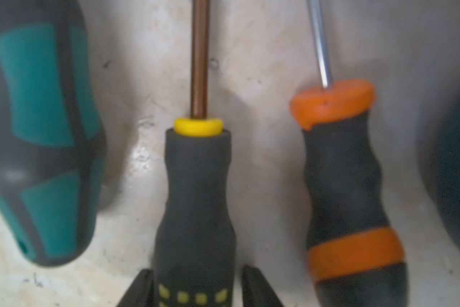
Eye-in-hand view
Which way should the end effector shift to line up with the teal-grip screwdriver located at (x=37, y=130), left or right?
Left.
